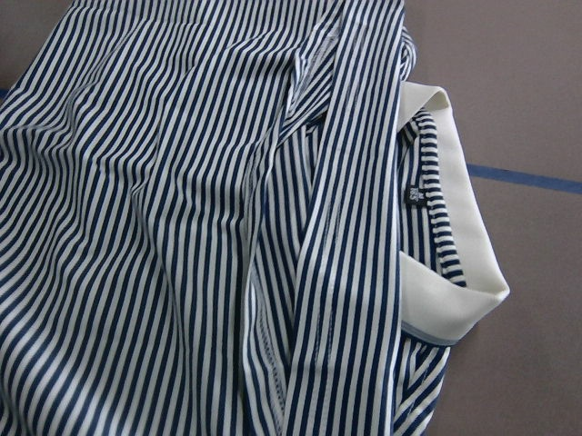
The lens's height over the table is 23.3 centimeters.
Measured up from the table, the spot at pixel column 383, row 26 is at 1.9 centimeters.
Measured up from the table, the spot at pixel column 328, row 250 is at 1.8 centimeters.
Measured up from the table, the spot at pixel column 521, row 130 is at 0.0 centimeters.
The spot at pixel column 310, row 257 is 2.0 centimeters above the table.
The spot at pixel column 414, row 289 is 1.9 centimeters above the table.
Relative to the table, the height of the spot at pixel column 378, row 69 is 1.9 centimeters.
